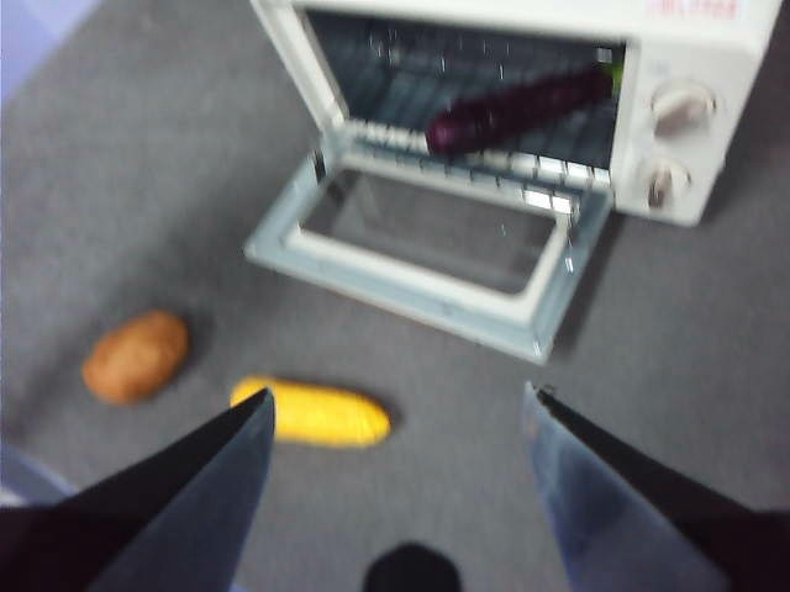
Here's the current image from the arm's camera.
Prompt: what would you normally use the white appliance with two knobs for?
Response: it's normally used for toasting, baking or heating up food.

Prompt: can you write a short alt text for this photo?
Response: a gripper's view of a small white appliance with its door open and some toy-like food on a dark grey surface.

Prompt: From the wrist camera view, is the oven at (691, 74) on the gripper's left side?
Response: nope

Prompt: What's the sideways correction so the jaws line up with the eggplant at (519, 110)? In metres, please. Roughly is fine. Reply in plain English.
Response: Roughly 0.09 m to the right for the eggplant at (519, 110).

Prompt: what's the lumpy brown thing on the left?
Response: looks like a potato

